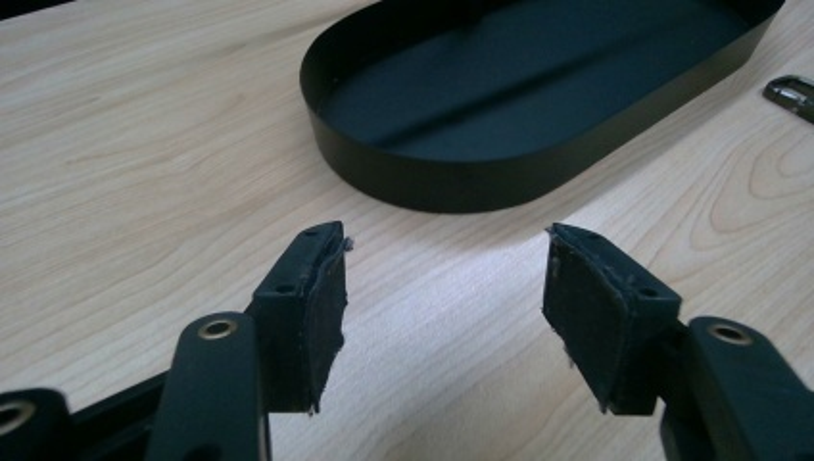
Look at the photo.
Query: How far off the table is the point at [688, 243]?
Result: 0.0 cm.
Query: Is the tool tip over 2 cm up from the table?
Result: Yes.
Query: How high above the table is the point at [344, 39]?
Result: 2.2 cm.
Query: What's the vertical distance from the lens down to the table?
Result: 13.8 cm.
